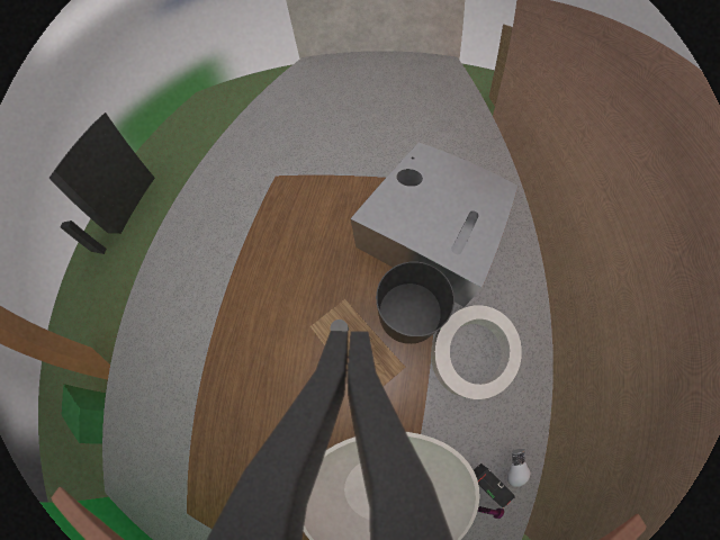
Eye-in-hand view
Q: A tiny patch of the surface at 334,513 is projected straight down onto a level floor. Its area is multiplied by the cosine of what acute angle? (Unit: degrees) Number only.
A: 54
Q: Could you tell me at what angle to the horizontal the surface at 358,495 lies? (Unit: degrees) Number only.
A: 0
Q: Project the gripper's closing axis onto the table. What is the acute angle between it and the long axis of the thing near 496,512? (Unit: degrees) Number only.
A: 29
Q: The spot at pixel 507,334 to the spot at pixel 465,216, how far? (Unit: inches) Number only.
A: 5.9
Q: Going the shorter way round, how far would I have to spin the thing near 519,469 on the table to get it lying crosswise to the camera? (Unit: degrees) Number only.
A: 85
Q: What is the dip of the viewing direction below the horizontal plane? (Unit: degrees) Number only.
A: 63
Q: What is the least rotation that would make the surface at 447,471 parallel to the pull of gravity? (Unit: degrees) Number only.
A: 34
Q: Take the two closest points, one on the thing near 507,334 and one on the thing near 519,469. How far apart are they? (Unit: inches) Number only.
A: 3.3
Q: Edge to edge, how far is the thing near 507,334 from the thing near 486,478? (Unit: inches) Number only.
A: 3.4
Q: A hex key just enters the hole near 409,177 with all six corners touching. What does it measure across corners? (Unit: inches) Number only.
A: 1.4
